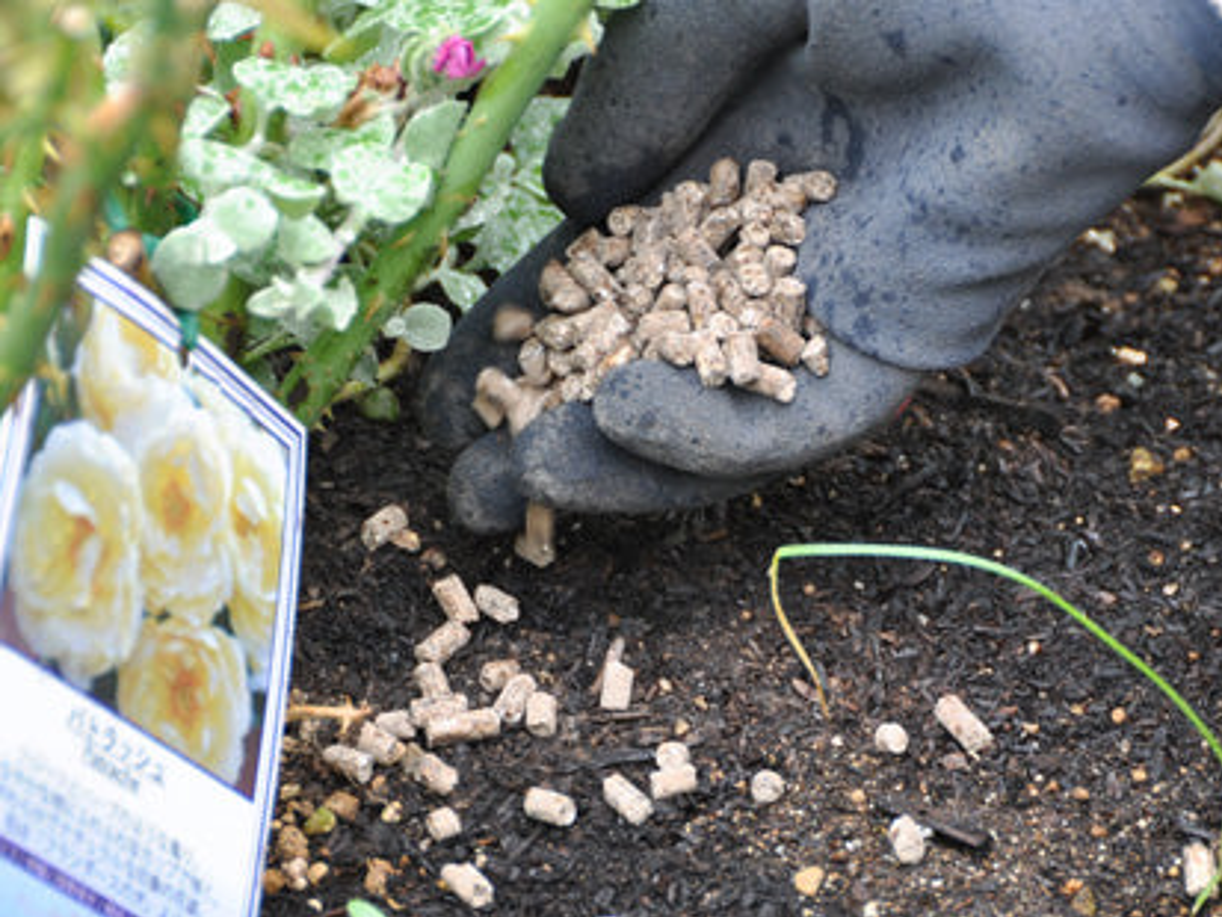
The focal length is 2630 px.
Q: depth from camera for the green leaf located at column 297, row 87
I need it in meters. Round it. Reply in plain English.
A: The z-distance from the camera to the green leaf located at column 297, row 87 is 0.57 meters.
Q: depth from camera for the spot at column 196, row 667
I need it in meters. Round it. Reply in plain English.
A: The z-distance from the camera to the spot at column 196, row 667 is 0.56 meters.
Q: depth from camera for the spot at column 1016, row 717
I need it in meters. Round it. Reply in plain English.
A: The z-distance from the camera to the spot at column 1016, row 717 is 0.66 meters.
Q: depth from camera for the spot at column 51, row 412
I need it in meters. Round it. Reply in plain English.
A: The z-distance from the camera to the spot at column 51, row 412 is 0.52 meters.
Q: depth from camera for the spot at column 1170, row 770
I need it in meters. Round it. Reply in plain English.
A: The z-distance from the camera to the spot at column 1170, row 770 is 0.65 meters.
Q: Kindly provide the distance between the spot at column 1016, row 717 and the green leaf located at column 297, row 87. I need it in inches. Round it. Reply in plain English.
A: The actual distance between the spot at column 1016, row 717 and the green leaf located at column 297, row 87 is close to 9 inches.
